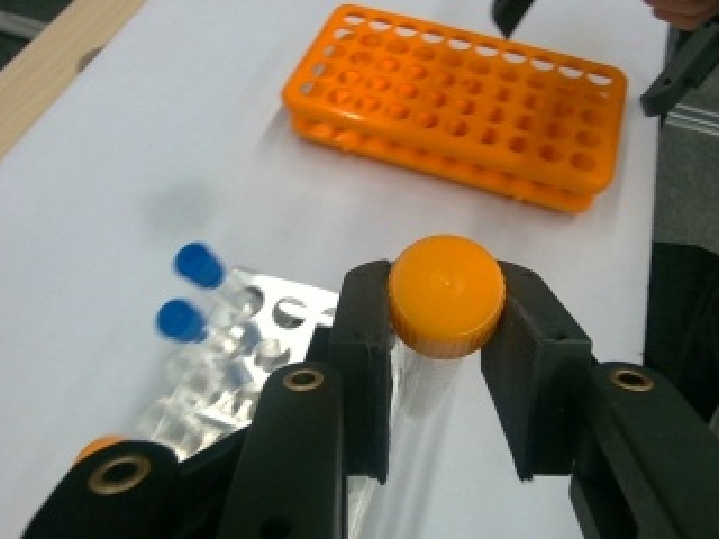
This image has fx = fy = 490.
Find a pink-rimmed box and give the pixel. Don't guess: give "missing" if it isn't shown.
missing
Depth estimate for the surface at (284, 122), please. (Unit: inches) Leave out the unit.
16.3
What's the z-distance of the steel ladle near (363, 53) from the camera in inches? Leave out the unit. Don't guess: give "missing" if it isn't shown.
missing
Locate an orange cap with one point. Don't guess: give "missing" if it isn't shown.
(446, 295)
